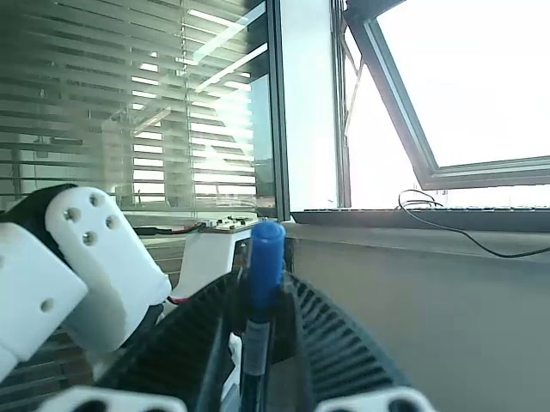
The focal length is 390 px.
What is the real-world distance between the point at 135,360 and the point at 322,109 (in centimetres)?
88.7

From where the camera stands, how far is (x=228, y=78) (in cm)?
81.5

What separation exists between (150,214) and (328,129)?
1.513 ft

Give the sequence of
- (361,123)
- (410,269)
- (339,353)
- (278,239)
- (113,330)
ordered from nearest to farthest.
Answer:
1. (339,353)
2. (278,239)
3. (113,330)
4. (410,269)
5. (361,123)

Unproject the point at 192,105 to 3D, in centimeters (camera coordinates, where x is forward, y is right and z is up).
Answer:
(77.3, -18.5, 20.2)

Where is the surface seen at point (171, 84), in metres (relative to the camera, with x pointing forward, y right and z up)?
(0.746, -0.219, 0.234)

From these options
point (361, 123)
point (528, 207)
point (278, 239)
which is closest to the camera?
point (278, 239)

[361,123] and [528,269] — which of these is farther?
[361,123]

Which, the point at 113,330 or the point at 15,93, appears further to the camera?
the point at 15,93

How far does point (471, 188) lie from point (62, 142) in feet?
2.887

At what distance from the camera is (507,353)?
45.8 centimetres

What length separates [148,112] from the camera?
71.4cm

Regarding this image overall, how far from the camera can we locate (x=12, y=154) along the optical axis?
58.8 centimetres

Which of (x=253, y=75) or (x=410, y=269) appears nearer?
(x=410, y=269)

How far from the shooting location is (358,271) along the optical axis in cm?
65.0

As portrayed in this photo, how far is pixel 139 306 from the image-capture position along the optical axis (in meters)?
0.151

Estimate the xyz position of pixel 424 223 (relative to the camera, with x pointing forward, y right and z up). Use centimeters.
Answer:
(49.0, 17.6, -2.2)

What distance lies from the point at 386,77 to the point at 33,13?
76.7cm

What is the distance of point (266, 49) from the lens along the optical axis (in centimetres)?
84.4

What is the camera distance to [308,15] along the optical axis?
2.950 feet

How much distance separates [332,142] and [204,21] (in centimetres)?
38.5

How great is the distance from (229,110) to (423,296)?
1.761ft

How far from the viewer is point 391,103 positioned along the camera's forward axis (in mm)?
1031
